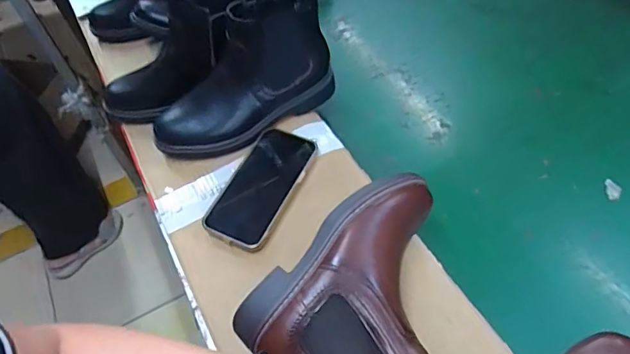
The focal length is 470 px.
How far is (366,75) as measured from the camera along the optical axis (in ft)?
2.362

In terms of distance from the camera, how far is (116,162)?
1.544 meters

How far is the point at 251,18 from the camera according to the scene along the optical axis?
527 mm

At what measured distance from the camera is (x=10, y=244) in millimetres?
1502

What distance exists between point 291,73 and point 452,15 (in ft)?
1.247

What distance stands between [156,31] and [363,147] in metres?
0.368

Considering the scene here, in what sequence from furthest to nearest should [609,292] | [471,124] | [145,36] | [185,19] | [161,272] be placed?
[161,272], [145,36], [471,124], [185,19], [609,292]

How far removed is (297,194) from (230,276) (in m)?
0.121

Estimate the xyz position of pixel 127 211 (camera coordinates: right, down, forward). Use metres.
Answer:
(-0.611, 0.112, 1.522)

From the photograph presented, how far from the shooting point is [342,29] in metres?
0.796

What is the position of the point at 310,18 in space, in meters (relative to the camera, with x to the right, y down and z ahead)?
(-0.006, -0.188, 0.553)

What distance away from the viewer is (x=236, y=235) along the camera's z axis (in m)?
0.533

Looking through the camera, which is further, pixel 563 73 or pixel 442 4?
pixel 442 4

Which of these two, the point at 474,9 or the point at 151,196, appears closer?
the point at 151,196

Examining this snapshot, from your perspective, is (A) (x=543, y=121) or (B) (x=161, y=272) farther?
(B) (x=161, y=272)

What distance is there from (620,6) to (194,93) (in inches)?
28.82

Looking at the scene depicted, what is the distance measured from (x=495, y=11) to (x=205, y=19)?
0.526 meters

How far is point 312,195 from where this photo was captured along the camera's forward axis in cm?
56.2

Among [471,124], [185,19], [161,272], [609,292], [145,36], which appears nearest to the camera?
[609,292]

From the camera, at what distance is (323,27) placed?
2.604 ft

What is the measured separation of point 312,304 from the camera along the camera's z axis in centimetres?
42.0

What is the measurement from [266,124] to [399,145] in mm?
185

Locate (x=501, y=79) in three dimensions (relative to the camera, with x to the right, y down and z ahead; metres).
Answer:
(0.274, -0.143, 0.688)
